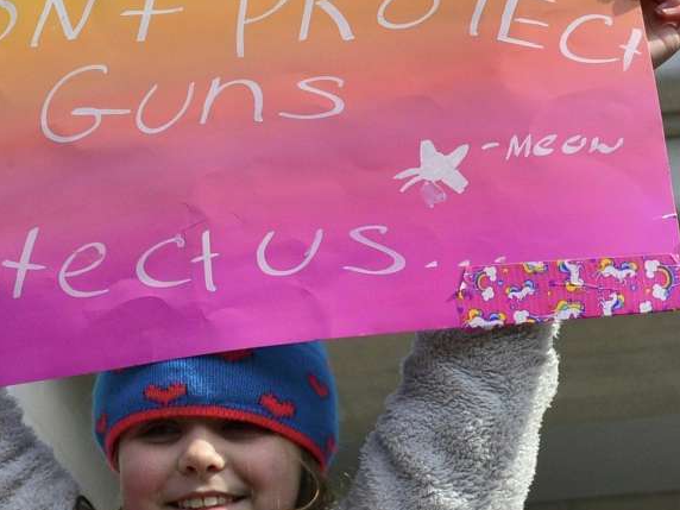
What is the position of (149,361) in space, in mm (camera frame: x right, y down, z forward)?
(-292, 164, 2581)

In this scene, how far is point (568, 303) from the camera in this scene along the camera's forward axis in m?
2.51

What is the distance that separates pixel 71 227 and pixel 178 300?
0.27 metres

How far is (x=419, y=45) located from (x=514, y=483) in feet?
2.52

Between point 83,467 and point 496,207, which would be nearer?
point 496,207

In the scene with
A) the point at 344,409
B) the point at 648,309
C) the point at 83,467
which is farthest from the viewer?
the point at 344,409

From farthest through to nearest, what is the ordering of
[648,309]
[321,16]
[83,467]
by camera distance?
[83,467]
[321,16]
[648,309]

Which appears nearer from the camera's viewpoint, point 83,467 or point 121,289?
point 121,289

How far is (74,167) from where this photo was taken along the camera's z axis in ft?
9.29

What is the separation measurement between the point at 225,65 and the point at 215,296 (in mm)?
477

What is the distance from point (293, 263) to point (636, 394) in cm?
1334

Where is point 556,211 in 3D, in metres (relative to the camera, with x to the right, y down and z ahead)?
(0.33, -0.07, 2.61)

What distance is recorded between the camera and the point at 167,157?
9.13 ft

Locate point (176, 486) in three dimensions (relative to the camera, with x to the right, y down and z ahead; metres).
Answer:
(-0.24, 0.35, 2.52)

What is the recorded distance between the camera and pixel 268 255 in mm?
2647

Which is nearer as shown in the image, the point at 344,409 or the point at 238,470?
the point at 238,470

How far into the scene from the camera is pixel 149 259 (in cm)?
268

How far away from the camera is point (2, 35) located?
3042mm

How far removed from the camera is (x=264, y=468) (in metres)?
2.54

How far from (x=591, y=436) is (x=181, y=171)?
14906mm

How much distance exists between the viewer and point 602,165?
8.72ft

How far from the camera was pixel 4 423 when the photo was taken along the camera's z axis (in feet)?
9.00

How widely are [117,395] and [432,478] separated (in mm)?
510
